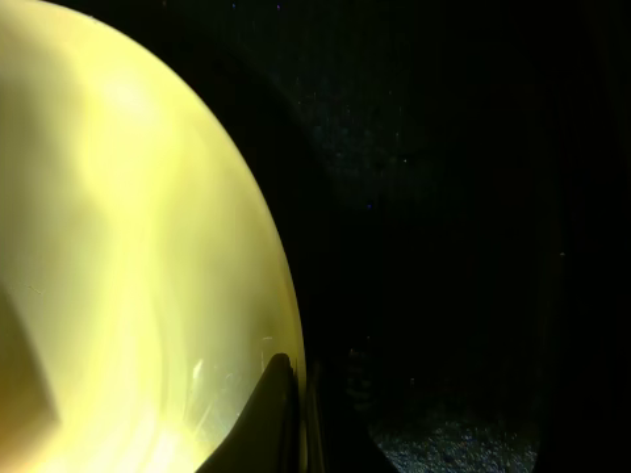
[request] How long would a straight line from the surface at x=75, y=239 to the surface at x=99, y=371 be?
[reply] 3.6 centimetres
[request] camera to the surface at x=53, y=417 distance pls
[reply] 11.3 centimetres
[request] Is the surface at x=20, y=281 less than 7 centimetres out from the lens?
[reply] No
[request] Estimate the camera's range to the surface at x=195, y=398.
[reply] 10.6 centimetres
[request] Tell me the distance between the surface at x=38, y=423 and the surface at x=53, y=417.
[reply] 0.5 centimetres
[request] If I drew a straight line from the surface at x=195, y=44 to the surface at x=20, y=281, how long would it be?
[reply] 8.2 centimetres
